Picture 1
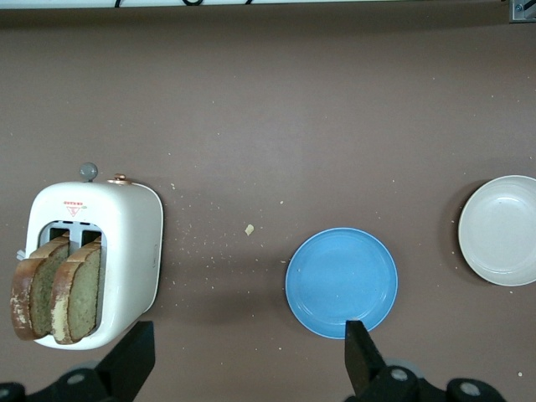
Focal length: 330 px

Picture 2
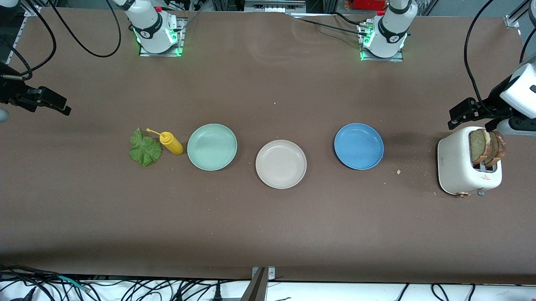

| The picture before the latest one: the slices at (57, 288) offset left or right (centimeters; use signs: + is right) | -22.1 |
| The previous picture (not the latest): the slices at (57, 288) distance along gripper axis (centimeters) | 18.0 |
